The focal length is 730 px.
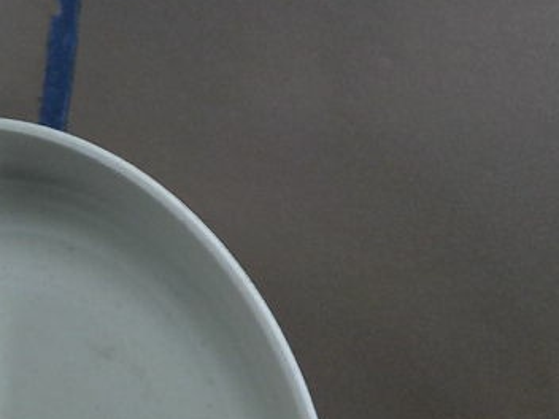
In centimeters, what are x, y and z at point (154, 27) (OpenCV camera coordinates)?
(-3.7, -5.4, 21.4)

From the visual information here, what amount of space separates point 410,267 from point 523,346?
1.30 inches

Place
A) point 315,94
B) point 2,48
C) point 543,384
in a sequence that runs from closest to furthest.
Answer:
point 543,384 < point 315,94 < point 2,48

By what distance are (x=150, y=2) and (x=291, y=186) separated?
0.071 metres

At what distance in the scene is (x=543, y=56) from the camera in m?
0.189

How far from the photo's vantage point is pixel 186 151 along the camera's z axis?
0.207 m

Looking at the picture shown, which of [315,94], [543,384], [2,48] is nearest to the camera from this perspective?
[543,384]

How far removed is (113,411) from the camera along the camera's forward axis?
7.77 inches

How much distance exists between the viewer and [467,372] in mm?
185

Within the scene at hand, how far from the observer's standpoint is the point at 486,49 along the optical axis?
19.3 cm

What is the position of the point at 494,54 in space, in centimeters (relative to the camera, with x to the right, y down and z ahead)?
(5.7, -4.1, 19.2)

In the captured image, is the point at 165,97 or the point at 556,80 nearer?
the point at 556,80

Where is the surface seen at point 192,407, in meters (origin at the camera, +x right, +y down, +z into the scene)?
(-0.022, 0.051, 0.192)

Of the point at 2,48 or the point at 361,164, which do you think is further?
the point at 2,48

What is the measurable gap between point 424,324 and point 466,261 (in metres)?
0.019

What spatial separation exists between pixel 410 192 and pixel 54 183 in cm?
9.4

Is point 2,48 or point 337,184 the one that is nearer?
point 337,184

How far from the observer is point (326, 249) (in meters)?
0.196

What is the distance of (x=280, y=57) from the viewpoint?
0.671 ft

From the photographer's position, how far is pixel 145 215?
18.8 centimetres

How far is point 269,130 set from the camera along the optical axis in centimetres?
20.3

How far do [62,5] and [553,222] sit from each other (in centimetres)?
15.4

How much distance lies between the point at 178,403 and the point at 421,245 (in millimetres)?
75
